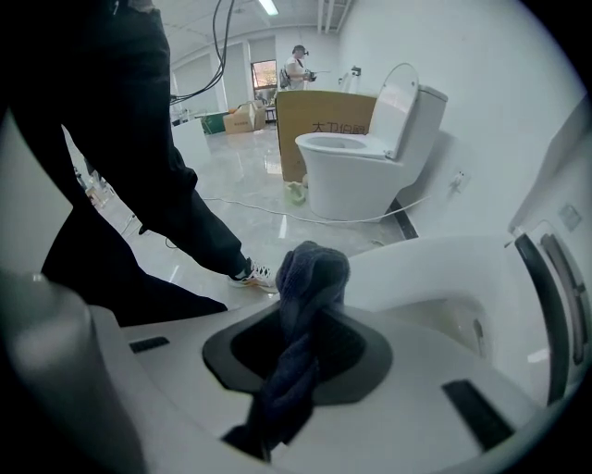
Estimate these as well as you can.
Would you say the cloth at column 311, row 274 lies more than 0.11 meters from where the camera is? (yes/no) No
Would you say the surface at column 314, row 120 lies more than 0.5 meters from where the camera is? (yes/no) Yes
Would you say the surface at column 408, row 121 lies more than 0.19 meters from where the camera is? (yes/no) Yes
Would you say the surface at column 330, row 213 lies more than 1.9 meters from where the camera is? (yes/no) No
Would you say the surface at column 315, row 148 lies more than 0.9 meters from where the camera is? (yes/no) No
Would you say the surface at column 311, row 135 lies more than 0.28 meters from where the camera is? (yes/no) Yes
